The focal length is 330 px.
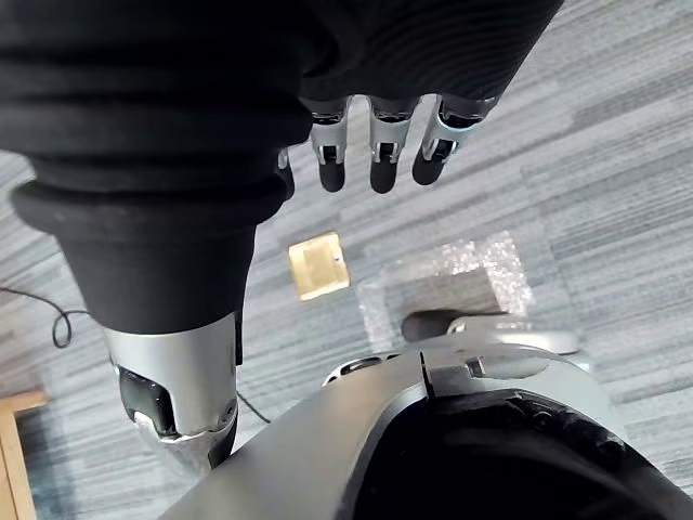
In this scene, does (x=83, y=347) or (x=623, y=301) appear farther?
(x=83, y=347)

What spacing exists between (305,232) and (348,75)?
1.989 feet

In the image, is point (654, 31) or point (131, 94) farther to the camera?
point (654, 31)

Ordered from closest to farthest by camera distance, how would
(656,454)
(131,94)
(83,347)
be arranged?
(131,94) < (656,454) < (83,347)

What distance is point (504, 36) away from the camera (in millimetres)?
67

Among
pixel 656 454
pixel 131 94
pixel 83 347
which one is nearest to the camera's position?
pixel 131 94

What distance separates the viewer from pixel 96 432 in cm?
79.9

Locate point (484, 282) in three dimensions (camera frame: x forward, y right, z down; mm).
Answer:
(572, 255, 19)

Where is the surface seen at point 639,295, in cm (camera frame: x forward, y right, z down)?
(51.4, 47.6, 3.8)

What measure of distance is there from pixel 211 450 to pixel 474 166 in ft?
2.052

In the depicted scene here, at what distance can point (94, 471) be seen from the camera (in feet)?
2.600

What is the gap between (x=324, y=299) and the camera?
64.7 centimetres

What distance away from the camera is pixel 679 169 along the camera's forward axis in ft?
1.667

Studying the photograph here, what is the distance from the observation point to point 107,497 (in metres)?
0.774

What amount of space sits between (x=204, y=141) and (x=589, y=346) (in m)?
0.657

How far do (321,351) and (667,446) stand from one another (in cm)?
57.3

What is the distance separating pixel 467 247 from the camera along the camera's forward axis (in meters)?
0.583

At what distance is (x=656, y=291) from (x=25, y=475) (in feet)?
4.320

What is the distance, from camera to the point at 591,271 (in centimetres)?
53.3

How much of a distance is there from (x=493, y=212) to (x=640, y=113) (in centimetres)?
27.6

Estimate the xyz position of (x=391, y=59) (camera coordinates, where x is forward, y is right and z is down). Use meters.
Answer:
(0.068, 0.011, -0.044)

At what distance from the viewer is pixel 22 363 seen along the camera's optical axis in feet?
2.967

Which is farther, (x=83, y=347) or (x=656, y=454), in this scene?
(x=83, y=347)
